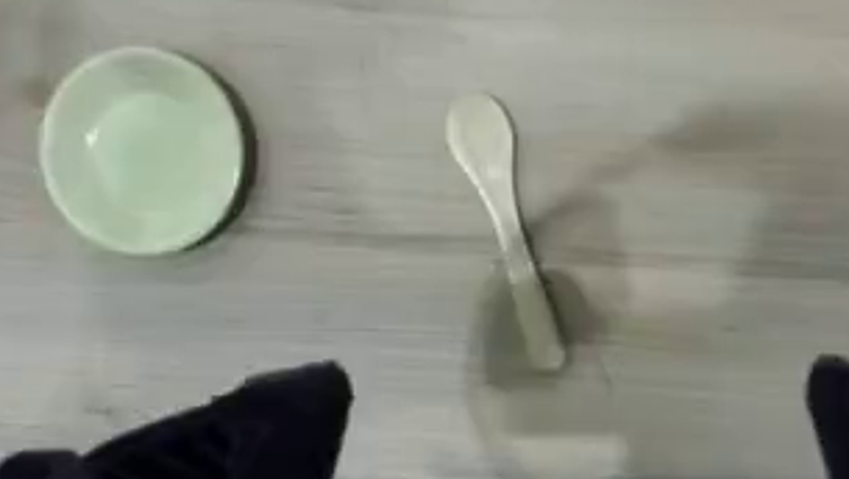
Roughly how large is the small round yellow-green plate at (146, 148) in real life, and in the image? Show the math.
Actual size ~ 7.9 cm
Edges: (141, 48), (141, 254)
Size in pixels = 254 - 48 = 206 px
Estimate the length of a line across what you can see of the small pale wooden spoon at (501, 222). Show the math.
Actual size ~ 10.8 cm
Edges: (470, 94), (536, 365)
Size in pixels = sqrt((536 - 470)**2 + (365 - 94)**2) = 279 px
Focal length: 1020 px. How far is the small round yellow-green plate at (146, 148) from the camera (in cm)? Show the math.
Distance from the camera = focal length * actual size / size in pixels = 1020 * 7.9 / 206 = 39.1 cm
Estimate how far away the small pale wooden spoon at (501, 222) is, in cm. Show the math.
Distance from the camera = focal length * actual size / size in pixels = 1020 * 10.8 / 279 = 39.5 cm
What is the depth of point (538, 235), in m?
0.397
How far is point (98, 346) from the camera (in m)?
0.412
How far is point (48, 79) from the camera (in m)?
0.401
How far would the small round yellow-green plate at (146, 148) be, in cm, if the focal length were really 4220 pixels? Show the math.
Distance from the camera = focal length * actual size / size in pixels = 4220 * 7.9 / 206 = 161.8 cm
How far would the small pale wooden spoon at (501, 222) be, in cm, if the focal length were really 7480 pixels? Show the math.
Distance from the camera = focal length * actual size / size in pixels = 7480 * 10.8 / 279 = 289.5 cm
